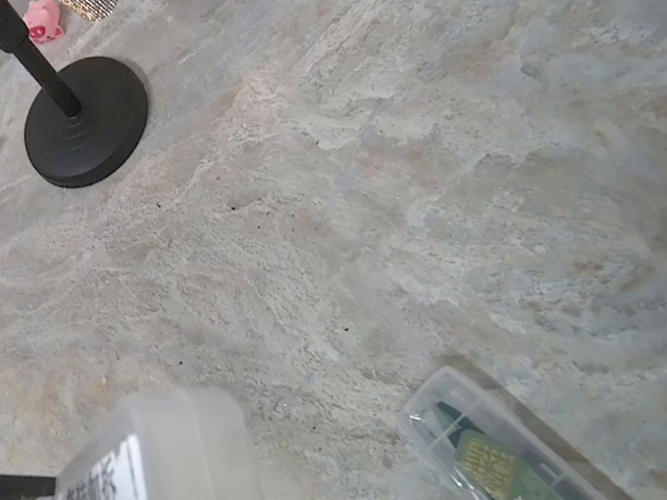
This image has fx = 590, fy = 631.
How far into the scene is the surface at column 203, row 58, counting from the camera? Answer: 0.480 metres
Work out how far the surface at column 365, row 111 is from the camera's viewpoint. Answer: 0.443 metres
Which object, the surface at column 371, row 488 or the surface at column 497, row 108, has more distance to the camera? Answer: the surface at column 497, row 108
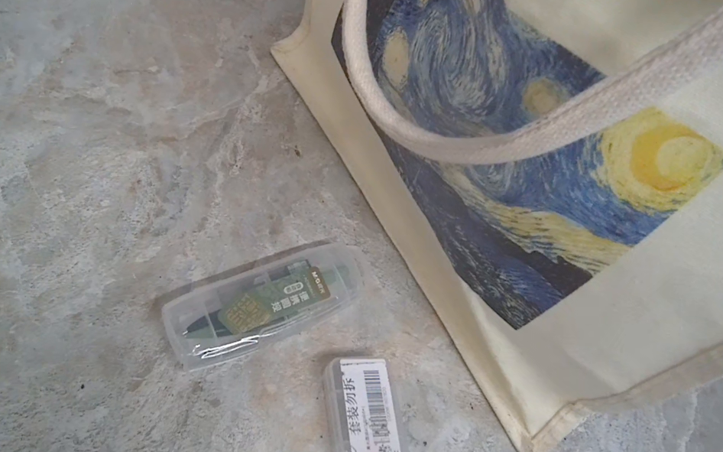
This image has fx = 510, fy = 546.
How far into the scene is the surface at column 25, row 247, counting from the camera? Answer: 0.283 metres
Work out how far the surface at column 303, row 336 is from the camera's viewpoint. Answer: 0.321 metres
